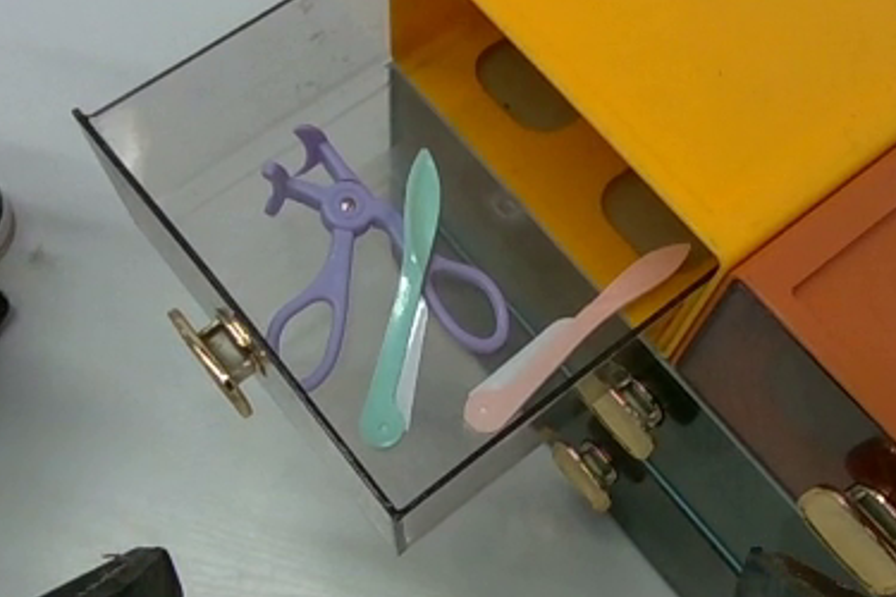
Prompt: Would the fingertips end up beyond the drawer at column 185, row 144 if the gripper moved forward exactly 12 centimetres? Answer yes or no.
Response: No

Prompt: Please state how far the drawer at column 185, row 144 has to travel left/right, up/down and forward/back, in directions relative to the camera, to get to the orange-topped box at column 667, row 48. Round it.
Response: Right: 16 centimetres; up: 2 centimetres; back: 3 centimetres

